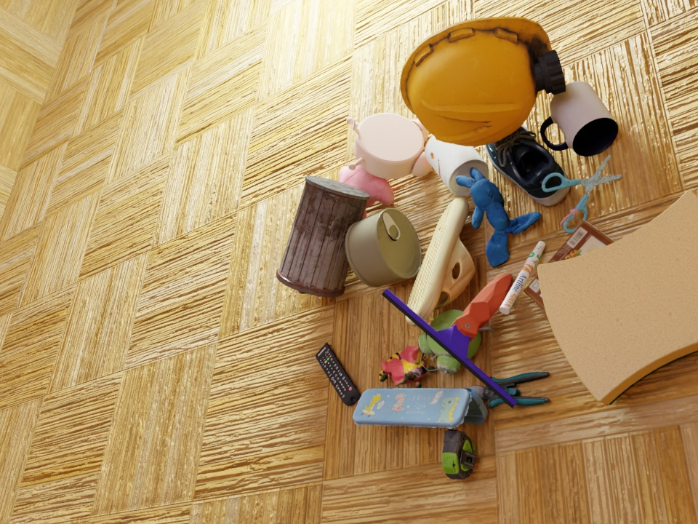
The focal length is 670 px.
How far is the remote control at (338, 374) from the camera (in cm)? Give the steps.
Edge pixels: (320, 349), (355, 403)
Real size across the line of sight: about 11.7 cm
Apparent size = sqrt((355 - 320)^2 + (403 - 349)^2) = 64 px
Depth = focal length * real size / apparent size = 670 * 11.7 / 64 = 122.5 cm
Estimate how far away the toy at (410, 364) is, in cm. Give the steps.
Edge pixels: (381, 369), (435, 369)
Real size across the line of sight: about 8.9 cm
Apparent size = 435 - 381 = 54 px
Depth = focal length * real size / apparent size = 670 * 8.9 / 54 = 110.4 cm
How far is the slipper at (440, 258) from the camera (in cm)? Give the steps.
Edge pixels: (466, 198), (419, 316)
Real size across the line of sight: about 21.1 cm
Apparent size = sqrt((466 - 419)^2 + (316 - 198)^2) = 127 px
Depth = focal length * real size / apparent size = 670 * 21.1 / 127 = 111.3 cm
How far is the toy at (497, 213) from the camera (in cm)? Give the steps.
Edge pixels: (456, 176), (524, 230)
Real size across the line of sight: about 14.3 cm
Apparent size = sqrt((524 - 456)^2 + (230 - 176)^2) = 87 px
Depth = focal length * real size / apparent size = 670 * 14.3 / 87 = 110.1 cm
